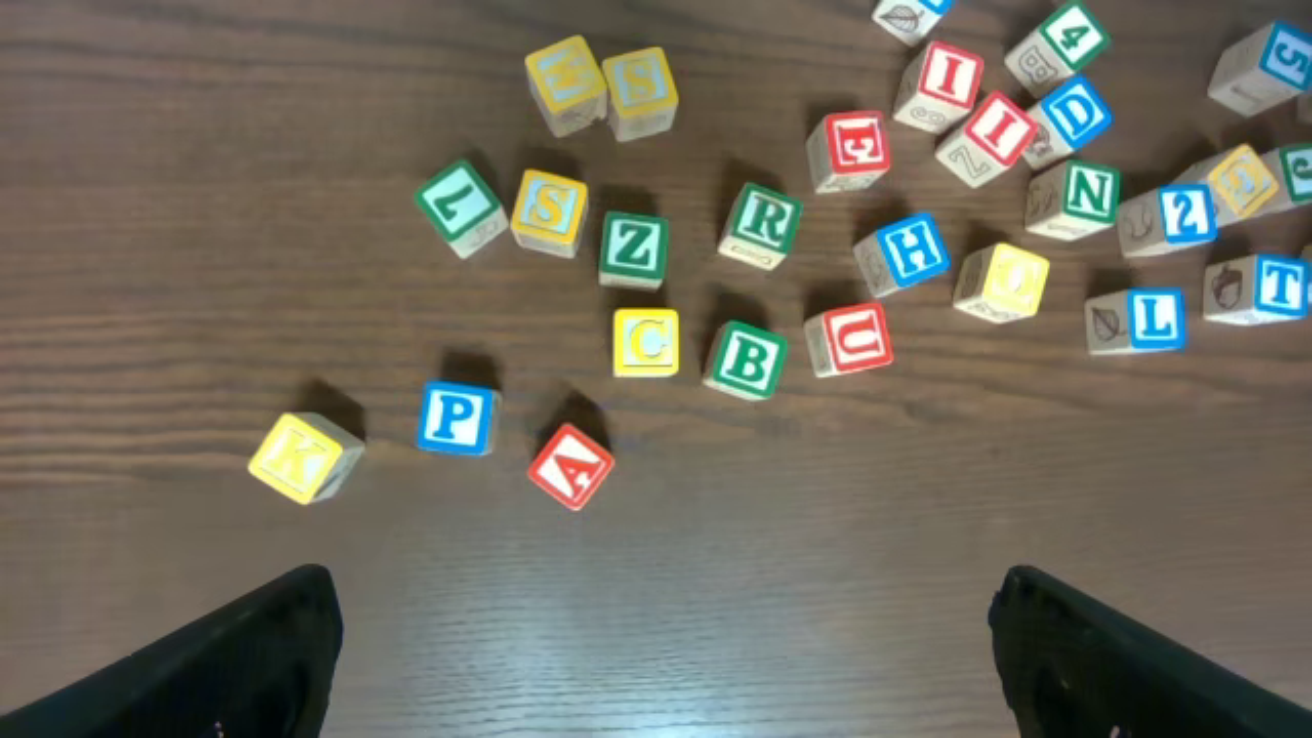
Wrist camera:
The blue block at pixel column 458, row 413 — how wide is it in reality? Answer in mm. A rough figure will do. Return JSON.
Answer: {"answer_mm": 33}
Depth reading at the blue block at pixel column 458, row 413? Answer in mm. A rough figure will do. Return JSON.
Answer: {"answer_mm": 298}
